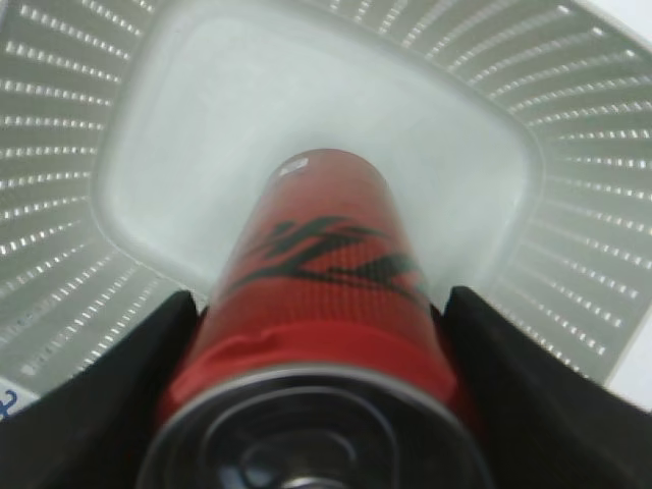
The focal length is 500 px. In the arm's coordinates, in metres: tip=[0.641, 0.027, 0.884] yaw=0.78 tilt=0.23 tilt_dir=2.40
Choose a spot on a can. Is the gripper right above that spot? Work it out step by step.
Can: at (331, 265)
Spot straight below the gripper: (323, 330)
Error right in the image ≈ 0.001 m
Error up in the image ≈ 0.024 m
Image right, in the arm's axes = (cos(yaw), sin(yaw)) = (cos(0.78), sin(0.78)) = (0.711, 0.703)
Image up, in the arm's axes = (-sin(yaw), cos(yaw)) = (-0.703, 0.711)
Move = error right × image right + error up × image up = 0.001 × (0.711, 0.703) + 0.024 × (-0.703, 0.711) = (-0.016, 0.018) m
New position = tip + move = (0.641, 0.027) + (-0.016, 0.018) = (0.625, 0.045) m
Distance to move = √((-0.016)² + 0.018²) = 0.024 m
Lined up (within 0.02 m)? 0.024 ≥ 0.02, so no
